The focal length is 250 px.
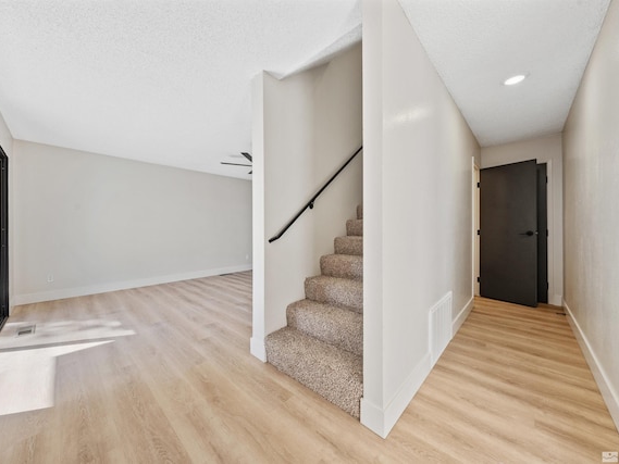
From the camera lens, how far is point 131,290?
4316 mm

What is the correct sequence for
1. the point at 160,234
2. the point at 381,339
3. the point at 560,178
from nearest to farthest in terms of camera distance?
the point at 381,339
the point at 560,178
the point at 160,234

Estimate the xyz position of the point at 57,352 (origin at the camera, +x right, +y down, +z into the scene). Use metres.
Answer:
(-2.27, 1.08, 2.12)

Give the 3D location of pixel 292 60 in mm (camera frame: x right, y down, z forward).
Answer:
(-145, -1324, 1918)

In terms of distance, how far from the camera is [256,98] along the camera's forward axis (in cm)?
207

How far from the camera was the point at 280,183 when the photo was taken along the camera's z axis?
209 cm

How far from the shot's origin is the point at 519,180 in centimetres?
357

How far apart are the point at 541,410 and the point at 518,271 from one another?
102 inches

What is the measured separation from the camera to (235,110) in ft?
9.08

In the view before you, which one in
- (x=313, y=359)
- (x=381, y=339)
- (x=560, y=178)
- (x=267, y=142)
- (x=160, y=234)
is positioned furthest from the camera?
(x=160, y=234)

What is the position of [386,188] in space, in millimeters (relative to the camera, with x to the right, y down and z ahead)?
(395, -226, 1322)

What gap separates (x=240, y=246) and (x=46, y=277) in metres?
3.57

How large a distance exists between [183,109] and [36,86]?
121cm

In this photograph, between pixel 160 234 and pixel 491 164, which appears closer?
pixel 491 164

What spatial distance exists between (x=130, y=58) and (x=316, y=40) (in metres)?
1.41

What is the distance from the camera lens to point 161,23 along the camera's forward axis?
1538 mm

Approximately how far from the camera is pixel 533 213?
11.4ft

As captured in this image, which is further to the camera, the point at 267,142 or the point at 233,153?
the point at 233,153

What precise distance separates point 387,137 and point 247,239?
5.60 metres

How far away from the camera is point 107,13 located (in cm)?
144

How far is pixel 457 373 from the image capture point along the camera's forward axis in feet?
6.21

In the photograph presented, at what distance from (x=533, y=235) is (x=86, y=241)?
6.74 m

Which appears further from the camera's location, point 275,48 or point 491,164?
point 491,164
